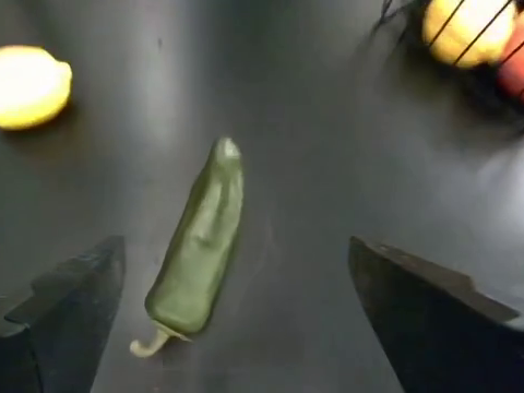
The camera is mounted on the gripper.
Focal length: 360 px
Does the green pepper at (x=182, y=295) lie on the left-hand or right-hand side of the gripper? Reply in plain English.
I'd say left.
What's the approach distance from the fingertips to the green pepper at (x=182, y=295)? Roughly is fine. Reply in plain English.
It's 7 cm.
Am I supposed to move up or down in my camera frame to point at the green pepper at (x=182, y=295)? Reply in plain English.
Down, in the image.
